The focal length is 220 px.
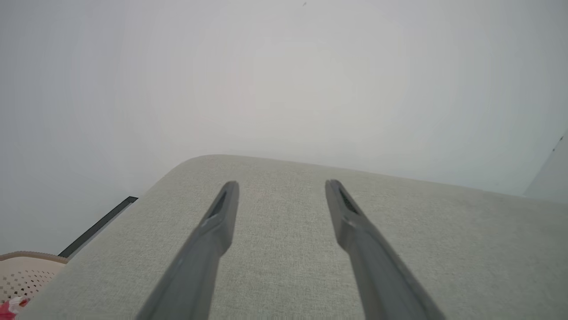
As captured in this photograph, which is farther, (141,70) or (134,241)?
(141,70)

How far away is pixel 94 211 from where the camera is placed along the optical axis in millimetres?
784

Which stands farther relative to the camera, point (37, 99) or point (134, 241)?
point (37, 99)

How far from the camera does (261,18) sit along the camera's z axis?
1.728 ft

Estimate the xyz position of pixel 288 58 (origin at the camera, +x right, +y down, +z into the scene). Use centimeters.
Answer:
(1.8, -24.2, 56.0)

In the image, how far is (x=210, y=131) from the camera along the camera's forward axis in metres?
0.66

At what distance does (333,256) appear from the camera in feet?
0.86

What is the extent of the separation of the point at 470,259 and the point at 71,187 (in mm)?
1120

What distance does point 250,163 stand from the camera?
1.603 ft

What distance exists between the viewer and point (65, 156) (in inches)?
28.70

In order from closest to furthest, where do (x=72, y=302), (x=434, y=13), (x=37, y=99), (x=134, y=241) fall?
(x=72, y=302) < (x=134, y=241) < (x=434, y=13) < (x=37, y=99)

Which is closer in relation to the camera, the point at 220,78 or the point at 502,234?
the point at 502,234

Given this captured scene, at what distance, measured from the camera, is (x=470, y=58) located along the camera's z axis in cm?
52.8

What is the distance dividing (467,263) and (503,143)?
573 mm

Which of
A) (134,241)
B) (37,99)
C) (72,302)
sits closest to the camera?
(72,302)

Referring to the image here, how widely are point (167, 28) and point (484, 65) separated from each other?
0.81m

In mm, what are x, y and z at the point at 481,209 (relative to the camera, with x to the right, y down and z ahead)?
(337, 96, 354)

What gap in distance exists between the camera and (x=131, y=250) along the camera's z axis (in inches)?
10.32

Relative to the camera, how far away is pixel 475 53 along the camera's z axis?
0.52 meters

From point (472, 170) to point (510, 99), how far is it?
0.22 m

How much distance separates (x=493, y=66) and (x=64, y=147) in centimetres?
131.2

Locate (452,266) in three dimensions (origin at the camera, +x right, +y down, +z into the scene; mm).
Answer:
(209, 139, 257)

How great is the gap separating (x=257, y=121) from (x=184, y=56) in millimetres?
256
